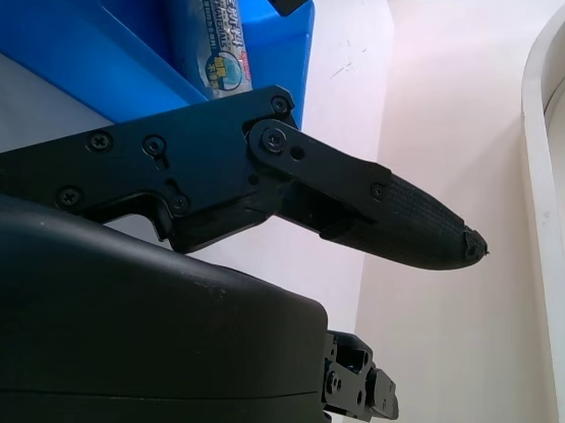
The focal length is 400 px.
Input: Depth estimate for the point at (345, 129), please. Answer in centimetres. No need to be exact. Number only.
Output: 53
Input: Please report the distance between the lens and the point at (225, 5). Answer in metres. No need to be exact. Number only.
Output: 0.23
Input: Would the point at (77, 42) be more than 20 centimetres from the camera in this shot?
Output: no
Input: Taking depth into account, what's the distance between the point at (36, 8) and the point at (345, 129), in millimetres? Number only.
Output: 432
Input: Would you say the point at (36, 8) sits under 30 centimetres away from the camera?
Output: yes
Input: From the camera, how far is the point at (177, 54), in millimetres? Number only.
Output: 240
